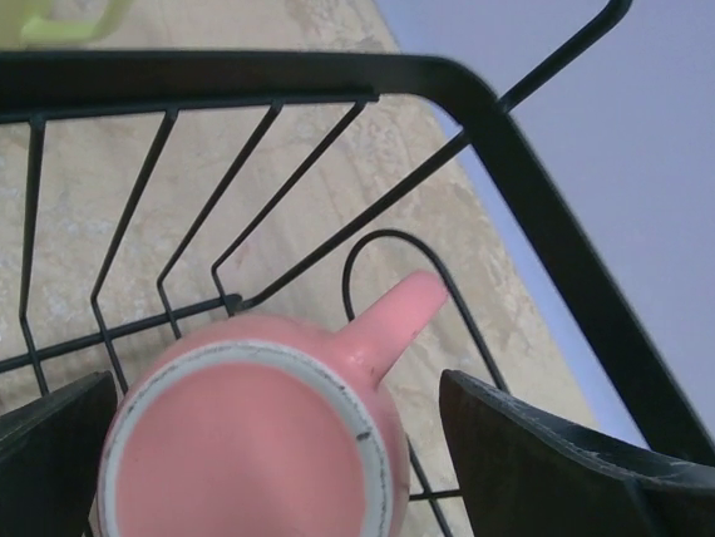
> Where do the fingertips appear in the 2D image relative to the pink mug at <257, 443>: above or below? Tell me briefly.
The fingertips appear above the pink mug at <257, 443> in the 2D image.
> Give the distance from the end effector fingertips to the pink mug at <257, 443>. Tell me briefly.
4.2 cm, roughly.
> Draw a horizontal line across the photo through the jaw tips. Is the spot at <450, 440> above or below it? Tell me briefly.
In the photo, the spot at <450, 440> is below the jaw tips.
